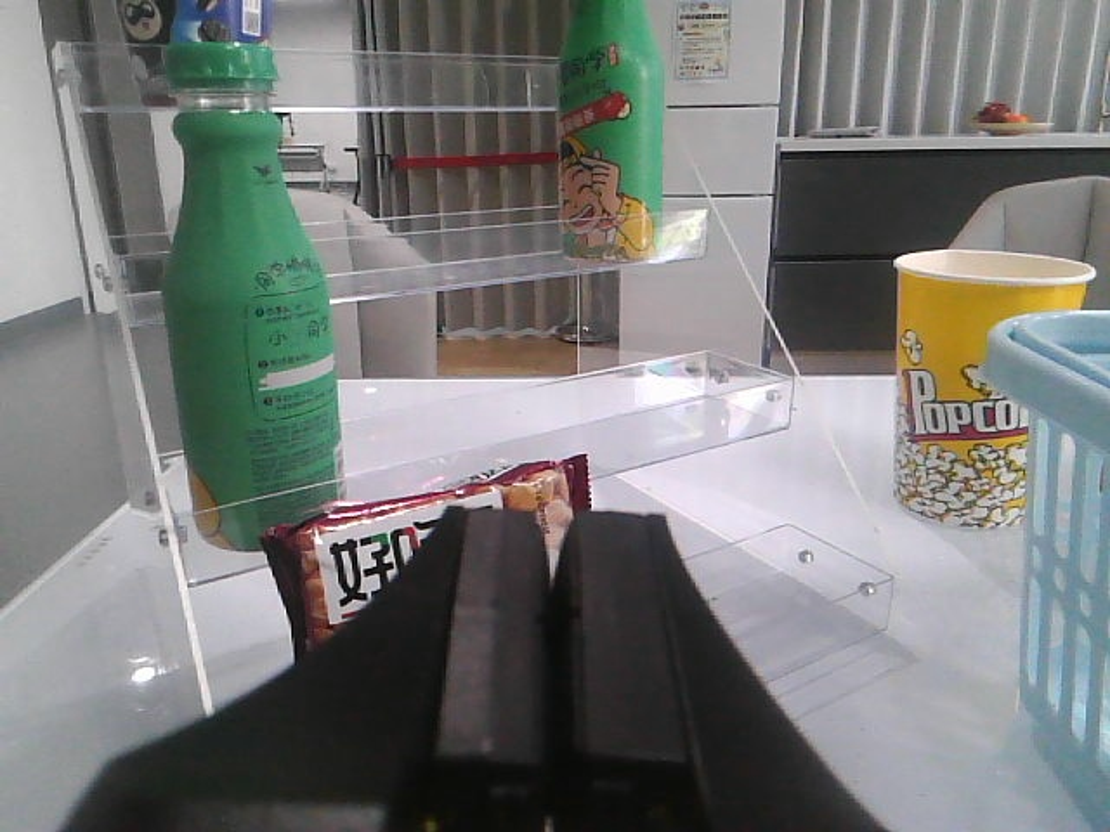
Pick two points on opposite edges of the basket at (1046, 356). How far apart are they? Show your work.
True span ~ 19.5 cm
Opposite edges: (1046, 314), (1046, 758)
Span in pixels = 758 - 314 = 444 px
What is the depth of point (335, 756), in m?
0.07
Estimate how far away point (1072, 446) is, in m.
0.32
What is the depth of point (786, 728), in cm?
7.5
